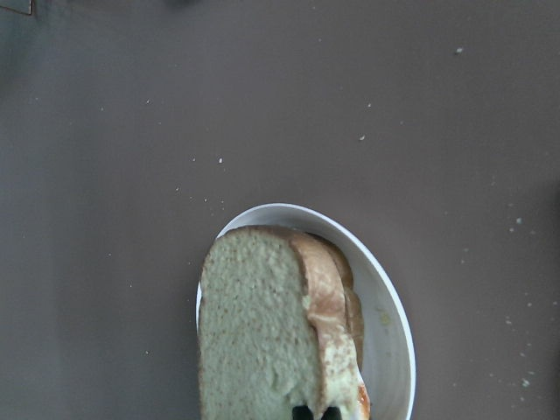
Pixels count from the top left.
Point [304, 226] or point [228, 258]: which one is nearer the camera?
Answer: Point [228, 258]
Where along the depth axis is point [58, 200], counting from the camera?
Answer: 64 centimetres
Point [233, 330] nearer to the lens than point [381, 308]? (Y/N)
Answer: Y
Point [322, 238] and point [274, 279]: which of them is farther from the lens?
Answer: Point [322, 238]
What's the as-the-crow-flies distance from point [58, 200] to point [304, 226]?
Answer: 50 centimetres
